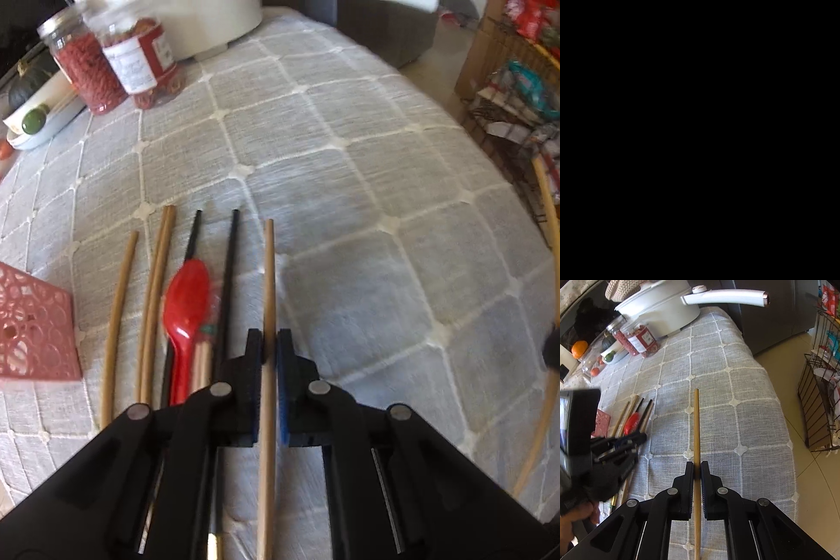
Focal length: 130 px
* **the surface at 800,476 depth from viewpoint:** 34.6 centimeters
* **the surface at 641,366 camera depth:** 31.5 centimeters
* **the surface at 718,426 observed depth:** 18.6 centimeters
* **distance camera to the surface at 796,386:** 47.1 centimeters
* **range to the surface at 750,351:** 23.1 centimeters
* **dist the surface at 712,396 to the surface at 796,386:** 50.8 centimeters
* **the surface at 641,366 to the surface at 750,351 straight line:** 27.1 centimeters
